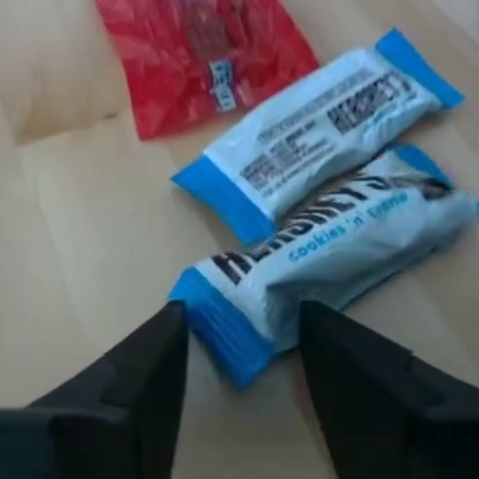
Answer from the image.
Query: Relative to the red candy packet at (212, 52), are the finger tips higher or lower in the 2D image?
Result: lower
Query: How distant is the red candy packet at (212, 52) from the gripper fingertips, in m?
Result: approximately 0.087 metres
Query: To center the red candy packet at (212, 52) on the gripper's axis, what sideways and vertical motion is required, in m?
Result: 0.008 metres left and 0.066 metres up
